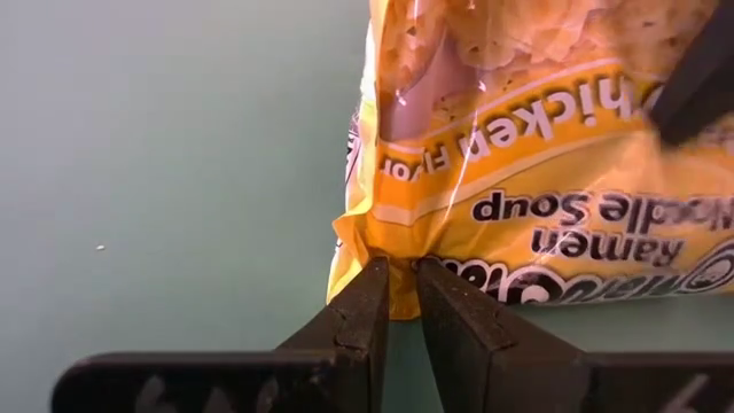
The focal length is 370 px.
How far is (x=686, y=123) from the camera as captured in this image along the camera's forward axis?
0.103 m

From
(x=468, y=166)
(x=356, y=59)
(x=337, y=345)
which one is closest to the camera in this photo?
(x=337, y=345)

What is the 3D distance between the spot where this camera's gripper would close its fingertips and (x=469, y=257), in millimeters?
19

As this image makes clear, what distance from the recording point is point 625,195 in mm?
103

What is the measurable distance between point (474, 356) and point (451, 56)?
3.01 inches

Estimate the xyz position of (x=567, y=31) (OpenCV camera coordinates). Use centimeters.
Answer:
(5.6, -5.1, 10.4)

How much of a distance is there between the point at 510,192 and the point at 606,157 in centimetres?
3.0

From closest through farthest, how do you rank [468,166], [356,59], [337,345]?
[337,345] → [468,166] → [356,59]

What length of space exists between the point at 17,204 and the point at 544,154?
0.468 feet

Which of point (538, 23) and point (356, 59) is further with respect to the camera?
point (356, 59)

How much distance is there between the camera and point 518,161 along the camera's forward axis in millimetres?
102

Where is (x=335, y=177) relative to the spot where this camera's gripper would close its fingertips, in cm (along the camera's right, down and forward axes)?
(-2.1, -3.0, 0.8)

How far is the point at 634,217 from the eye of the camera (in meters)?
0.103

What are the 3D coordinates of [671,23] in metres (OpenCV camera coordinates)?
(0.086, -0.053, 0.105)

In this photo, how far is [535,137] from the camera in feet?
0.336

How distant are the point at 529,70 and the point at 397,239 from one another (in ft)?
0.196

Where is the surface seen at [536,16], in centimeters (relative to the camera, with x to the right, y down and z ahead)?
(4.7, -5.5, 10.4)

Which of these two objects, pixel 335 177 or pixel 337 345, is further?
pixel 335 177

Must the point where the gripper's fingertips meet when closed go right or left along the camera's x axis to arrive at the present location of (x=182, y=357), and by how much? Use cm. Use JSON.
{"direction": "left", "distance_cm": 2.8}

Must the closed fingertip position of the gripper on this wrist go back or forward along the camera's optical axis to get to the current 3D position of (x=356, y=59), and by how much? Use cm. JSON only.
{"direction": "forward", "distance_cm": 2.6}

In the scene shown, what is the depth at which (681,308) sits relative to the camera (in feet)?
0.406

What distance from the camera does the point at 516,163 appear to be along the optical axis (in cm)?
10.2

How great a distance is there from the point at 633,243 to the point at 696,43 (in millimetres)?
56

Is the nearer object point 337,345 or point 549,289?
point 337,345

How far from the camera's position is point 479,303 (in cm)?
7.6

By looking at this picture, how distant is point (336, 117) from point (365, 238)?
0.149ft

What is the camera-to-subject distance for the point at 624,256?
104 mm
